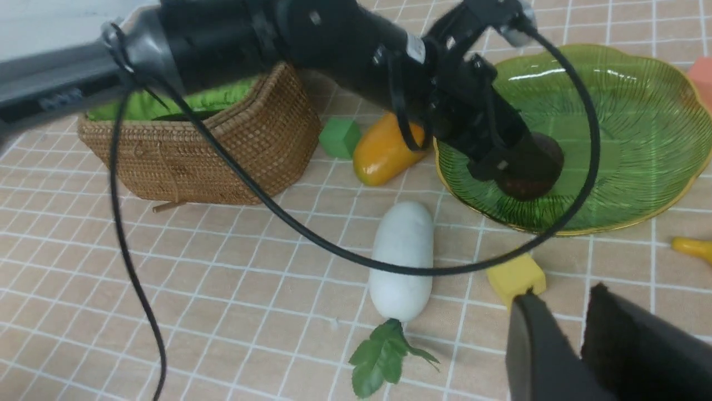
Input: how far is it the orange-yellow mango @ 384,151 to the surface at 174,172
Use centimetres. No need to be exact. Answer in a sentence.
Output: The distance from the orange-yellow mango @ 384,151 to the surface at 174,172 is 24cm.
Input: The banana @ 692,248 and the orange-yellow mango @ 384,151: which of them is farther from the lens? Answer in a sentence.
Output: Comparing the orange-yellow mango @ 384,151 and the banana @ 692,248, the more distant object is the orange-yellow mango.
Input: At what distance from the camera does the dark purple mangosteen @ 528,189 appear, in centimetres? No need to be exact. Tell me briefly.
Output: The scene depth at the dark purple mangosteen @ 528,189 is 45cm.
